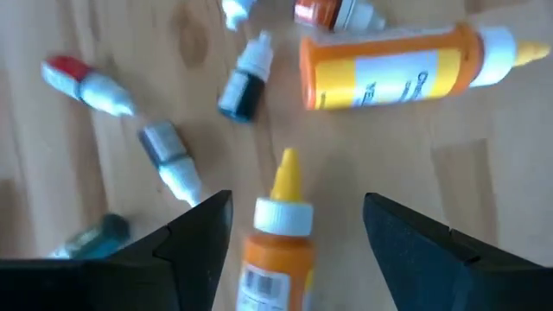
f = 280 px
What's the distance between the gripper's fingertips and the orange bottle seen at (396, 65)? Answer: 7.4cm
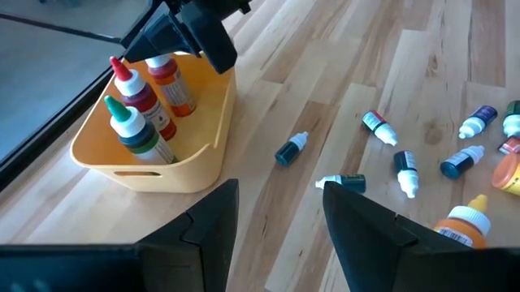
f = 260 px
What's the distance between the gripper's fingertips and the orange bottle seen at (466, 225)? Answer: 19.1cm
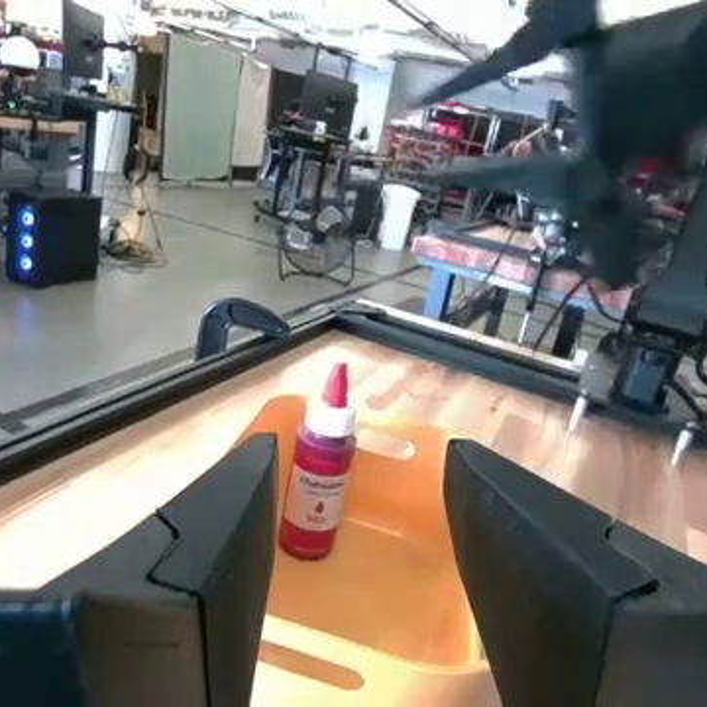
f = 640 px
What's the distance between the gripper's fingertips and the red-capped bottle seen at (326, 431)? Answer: 24.9cm
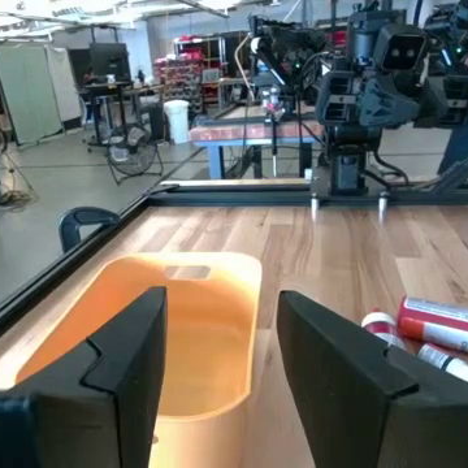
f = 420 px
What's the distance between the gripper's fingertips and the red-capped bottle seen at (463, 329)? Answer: 31.7cm
